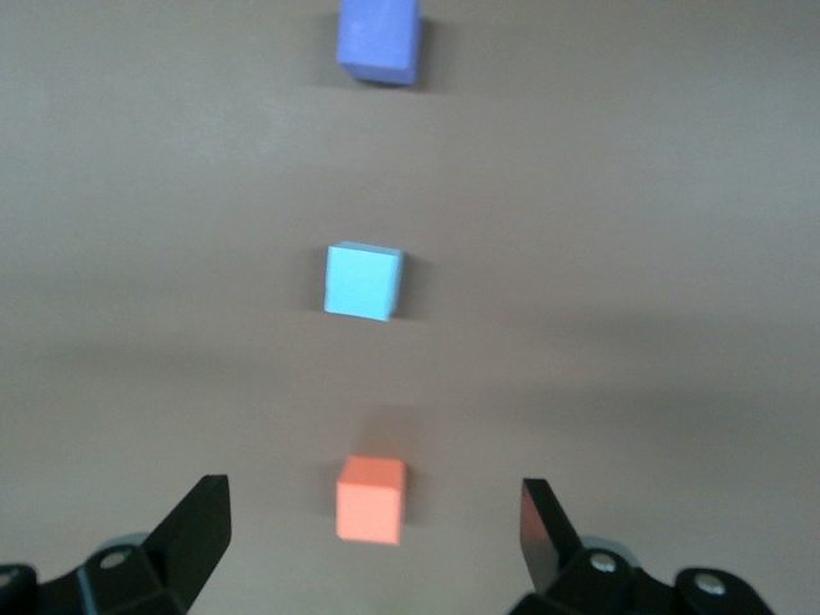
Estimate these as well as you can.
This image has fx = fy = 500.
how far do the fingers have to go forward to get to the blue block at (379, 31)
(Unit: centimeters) Roughly 27 centimeters.
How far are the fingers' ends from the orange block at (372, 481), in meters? The orange block at (372, 481) is 0.37 meters away.
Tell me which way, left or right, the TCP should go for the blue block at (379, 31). From what I can see, left.
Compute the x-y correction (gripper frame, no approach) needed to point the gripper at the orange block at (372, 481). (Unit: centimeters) Move the gripper 3 centimeters left and 16 centimeters down.
